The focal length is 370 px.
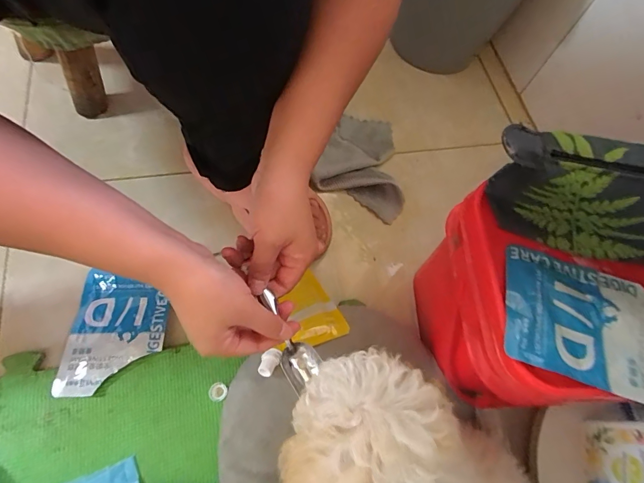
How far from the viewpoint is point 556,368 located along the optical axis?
28.8cm

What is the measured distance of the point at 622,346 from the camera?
307mm

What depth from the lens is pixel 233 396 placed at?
15.98 inches

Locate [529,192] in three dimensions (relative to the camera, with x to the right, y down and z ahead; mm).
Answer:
(166, -39, 300)

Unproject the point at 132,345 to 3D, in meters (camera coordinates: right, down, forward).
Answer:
(-0.218, 0.120, 0.433)

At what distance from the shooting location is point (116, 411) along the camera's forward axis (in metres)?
0.412

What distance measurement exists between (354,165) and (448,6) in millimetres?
350

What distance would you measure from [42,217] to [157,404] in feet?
0.878

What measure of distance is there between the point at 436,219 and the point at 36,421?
21.98 inches

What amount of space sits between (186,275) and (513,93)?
70.0 centimetres

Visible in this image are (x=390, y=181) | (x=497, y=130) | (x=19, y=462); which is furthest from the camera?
(x=497, y=130)

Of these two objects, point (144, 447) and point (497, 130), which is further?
point (497, 130)

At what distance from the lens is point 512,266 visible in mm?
334

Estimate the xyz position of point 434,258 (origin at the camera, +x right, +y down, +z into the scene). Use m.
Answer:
(0.134, 0.021, 0.444)

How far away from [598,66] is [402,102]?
28.7 centimetres

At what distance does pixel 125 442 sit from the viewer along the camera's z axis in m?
0.402

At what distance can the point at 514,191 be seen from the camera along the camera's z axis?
1.029 feet

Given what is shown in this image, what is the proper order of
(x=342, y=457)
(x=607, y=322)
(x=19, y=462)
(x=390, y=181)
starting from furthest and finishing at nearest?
(x=390, y=181), (x=19, y=462), (x=607, y=322), (x=342, y=457)

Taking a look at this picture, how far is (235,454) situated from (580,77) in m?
0.702

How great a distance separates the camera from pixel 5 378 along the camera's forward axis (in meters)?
0.410

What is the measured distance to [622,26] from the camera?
503 millimetres

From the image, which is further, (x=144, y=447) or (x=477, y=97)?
(x=477, y=97)

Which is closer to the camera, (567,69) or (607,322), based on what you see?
(607,322)
